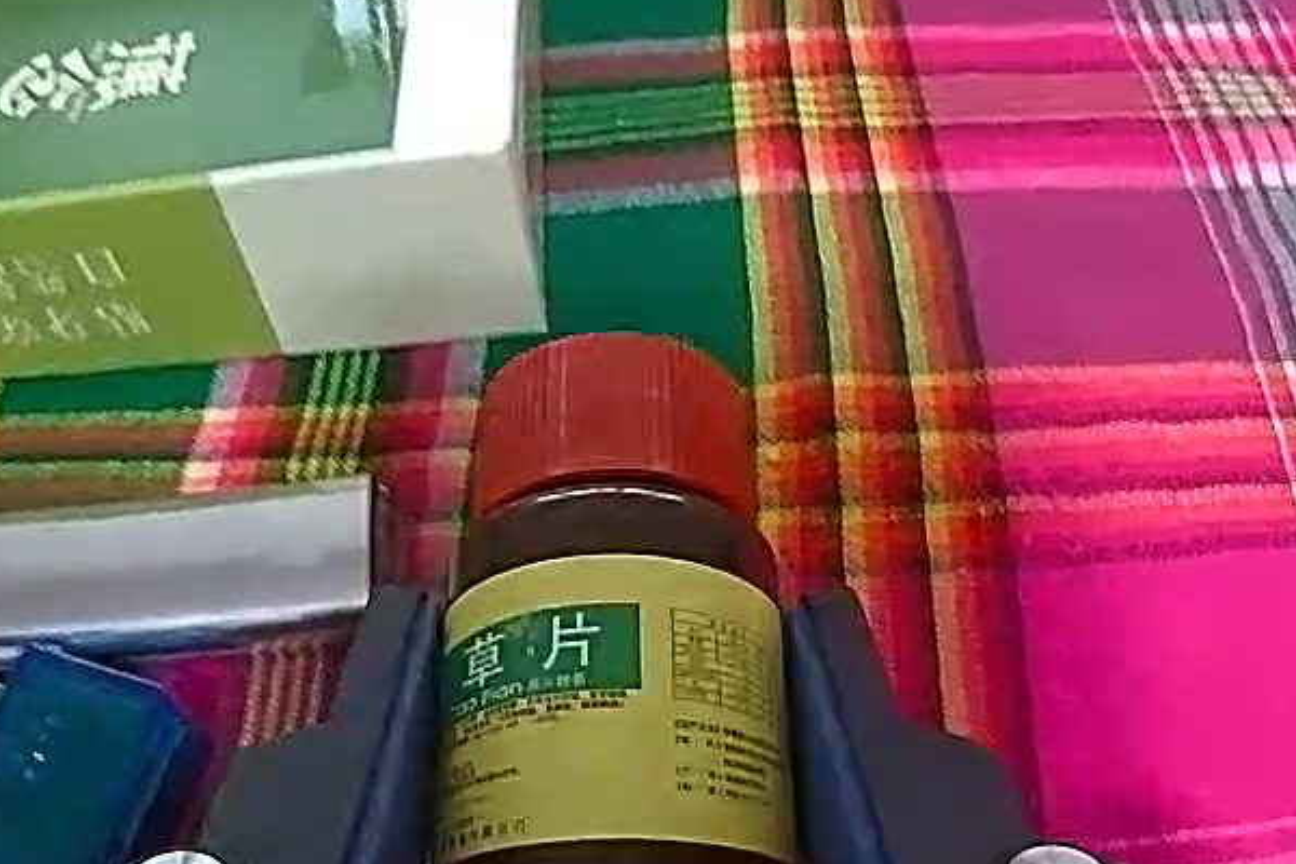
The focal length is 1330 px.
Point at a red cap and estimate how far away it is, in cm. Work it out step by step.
Location: (612, 400)
Opposite edges: (476, 425), (752, 425)
Span in pixels = 752 − 476 = 276 px
Physical span ≈ 2.6 cm
Distance from the camera = focal length × physical span ÷ span in pixels = 1330 × 2.6 ÷ 276 = 12.5 cm
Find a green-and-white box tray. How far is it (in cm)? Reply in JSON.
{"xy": [132, 59], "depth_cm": 23.6}
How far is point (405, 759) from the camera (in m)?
0.095
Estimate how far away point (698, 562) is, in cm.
10.9
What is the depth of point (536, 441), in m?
0.121
